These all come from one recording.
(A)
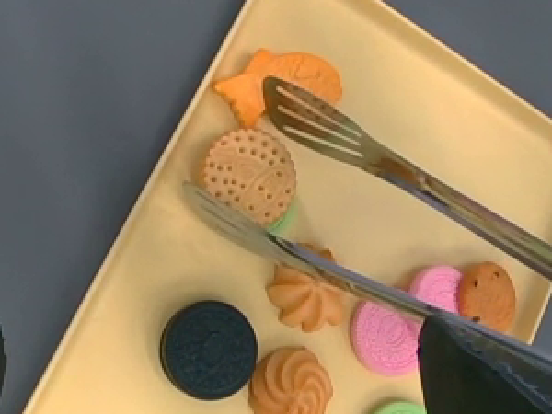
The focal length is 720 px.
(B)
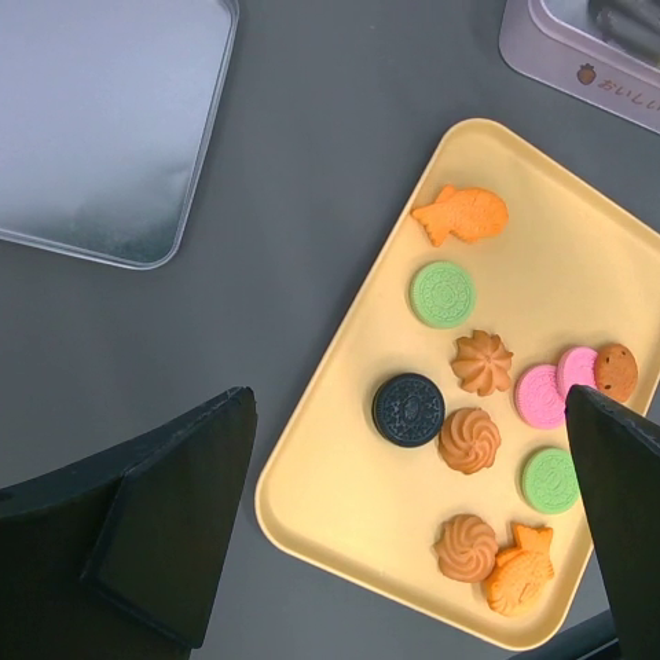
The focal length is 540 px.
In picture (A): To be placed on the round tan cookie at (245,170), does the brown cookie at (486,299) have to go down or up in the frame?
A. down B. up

B

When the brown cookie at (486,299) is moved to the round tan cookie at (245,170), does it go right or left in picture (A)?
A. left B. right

A

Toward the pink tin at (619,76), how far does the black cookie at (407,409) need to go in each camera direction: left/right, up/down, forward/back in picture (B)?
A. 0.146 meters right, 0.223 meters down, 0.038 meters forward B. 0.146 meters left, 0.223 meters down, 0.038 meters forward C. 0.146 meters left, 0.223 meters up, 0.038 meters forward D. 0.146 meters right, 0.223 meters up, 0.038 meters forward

D

